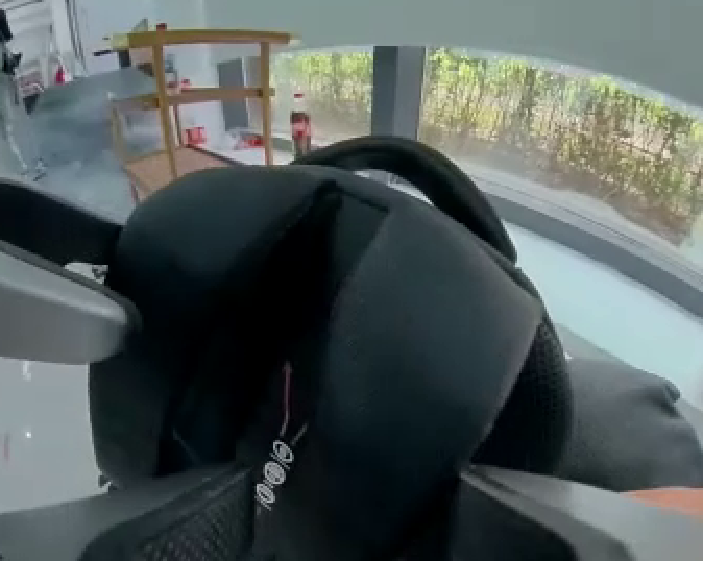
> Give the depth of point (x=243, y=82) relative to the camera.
The camera is 142.3 cm from point (x=243, y=82).
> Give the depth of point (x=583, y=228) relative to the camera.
The camera is 71.2 cm from point (x=583, y=228).
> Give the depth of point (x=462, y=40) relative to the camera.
The camera is 62.2 cm from point (x=462, y=40).
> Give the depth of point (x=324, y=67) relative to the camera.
The camera is 108.6 cm from point (x=324, y=67).
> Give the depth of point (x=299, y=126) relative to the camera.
The camera is 100.9 cm from point (x=299, y=126).
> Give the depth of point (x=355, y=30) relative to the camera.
The camera is 80.1 cm from point (x=355, y=30).
